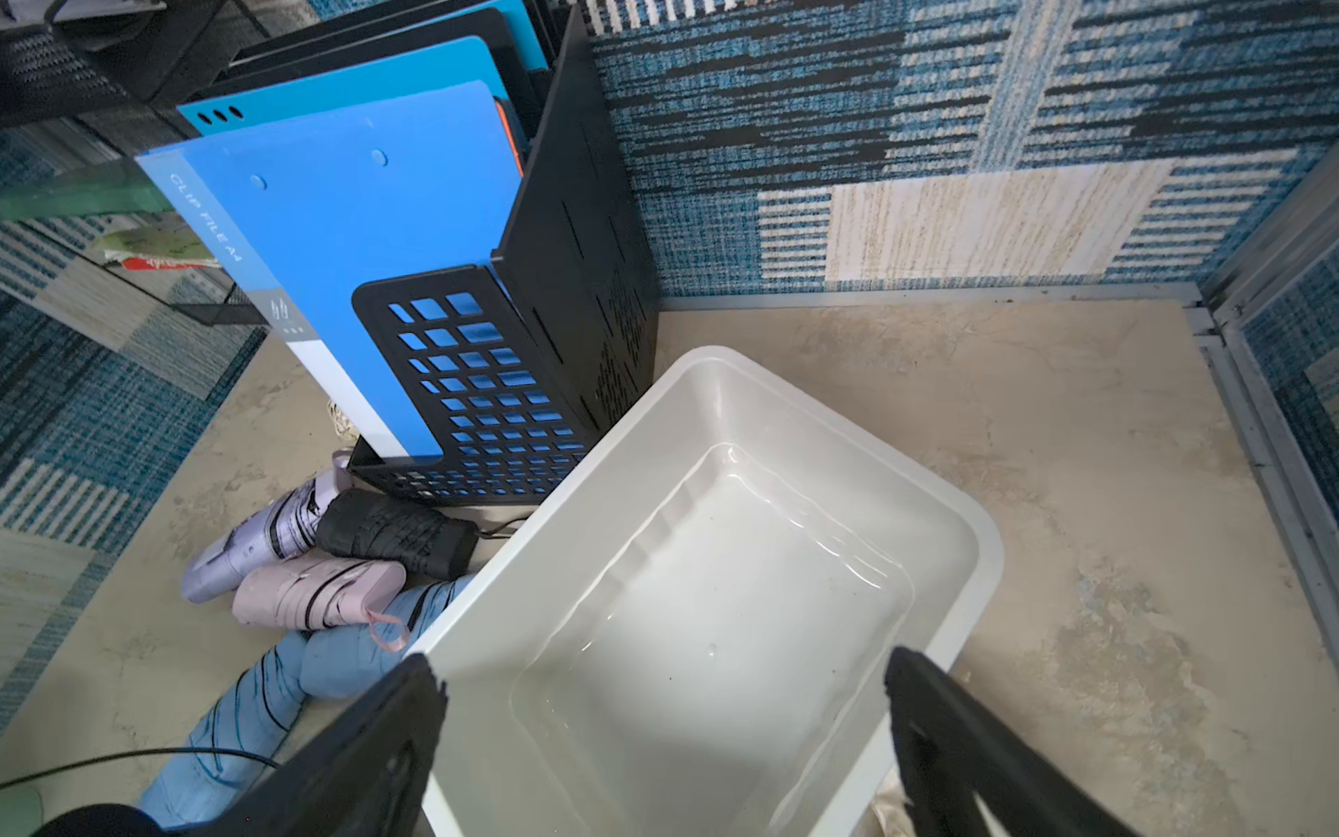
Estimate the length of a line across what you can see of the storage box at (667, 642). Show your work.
True size ≈ 22.4 cm
Edge pixels: (507, 543), (882, 777)
Size in the image = √((882 − 507)² + (777 − 543)²) = 442 px
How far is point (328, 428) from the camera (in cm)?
59.6
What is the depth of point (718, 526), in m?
0.417
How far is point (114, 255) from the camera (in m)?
0.460
